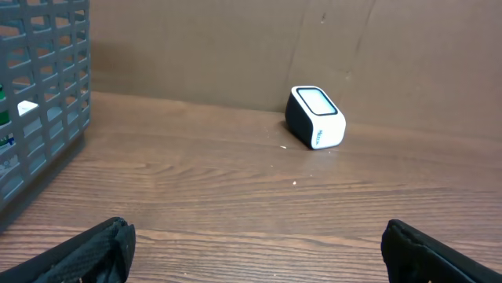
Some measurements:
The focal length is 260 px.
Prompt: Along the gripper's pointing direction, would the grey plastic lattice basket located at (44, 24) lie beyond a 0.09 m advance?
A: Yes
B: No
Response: A

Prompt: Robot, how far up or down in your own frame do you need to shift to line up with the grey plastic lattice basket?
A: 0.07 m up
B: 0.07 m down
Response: A

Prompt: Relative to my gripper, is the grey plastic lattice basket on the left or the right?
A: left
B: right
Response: A

